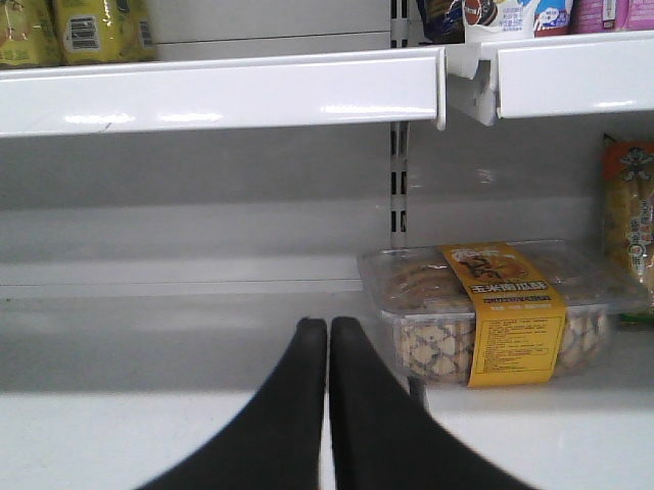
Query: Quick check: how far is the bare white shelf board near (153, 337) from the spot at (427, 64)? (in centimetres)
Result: 47.9 cm
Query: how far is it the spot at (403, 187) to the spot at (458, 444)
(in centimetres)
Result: 55.6 cm
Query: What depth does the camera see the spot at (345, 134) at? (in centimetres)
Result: 59.4 cm
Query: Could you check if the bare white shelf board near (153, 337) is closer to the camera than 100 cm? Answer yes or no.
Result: Yes
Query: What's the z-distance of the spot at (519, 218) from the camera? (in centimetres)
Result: 61.4 cm
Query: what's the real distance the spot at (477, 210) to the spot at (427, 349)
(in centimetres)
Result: 23.2 cm
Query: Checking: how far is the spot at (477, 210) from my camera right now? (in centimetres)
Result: 61.4 cm
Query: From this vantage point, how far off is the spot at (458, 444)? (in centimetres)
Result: 7.0 cm
